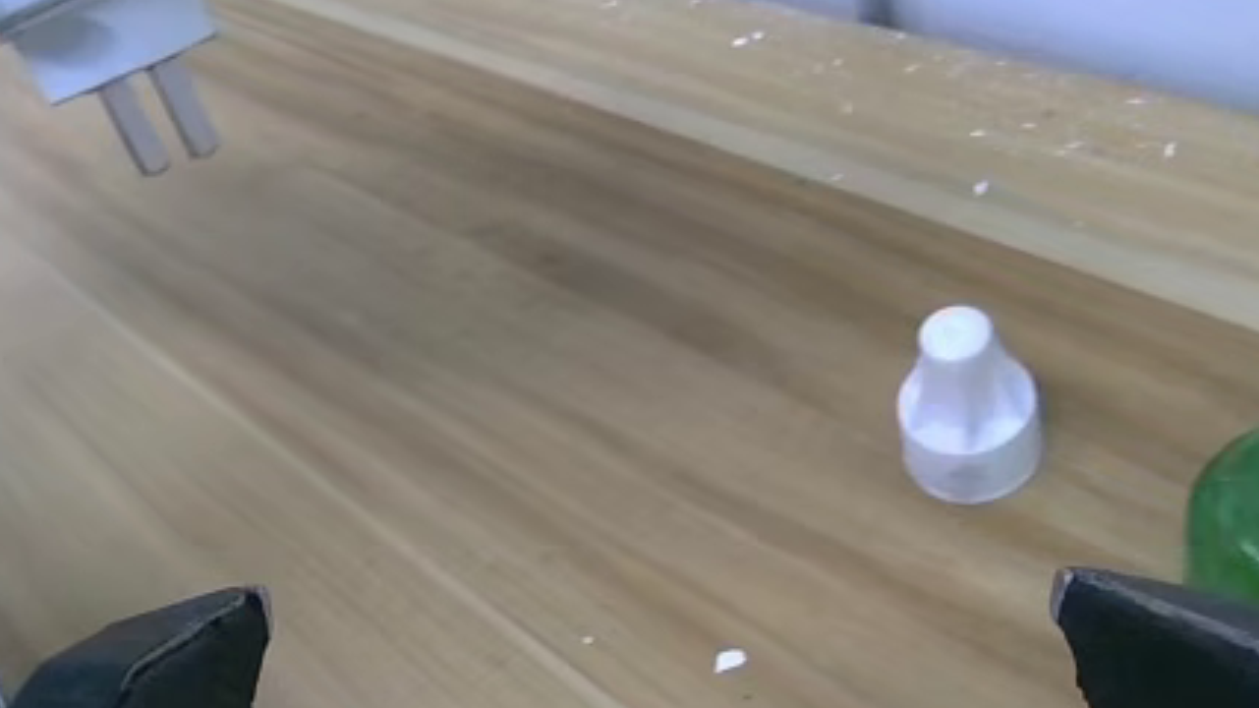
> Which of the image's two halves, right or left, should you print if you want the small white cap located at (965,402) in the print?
right
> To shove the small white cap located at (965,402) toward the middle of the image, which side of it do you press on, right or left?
right
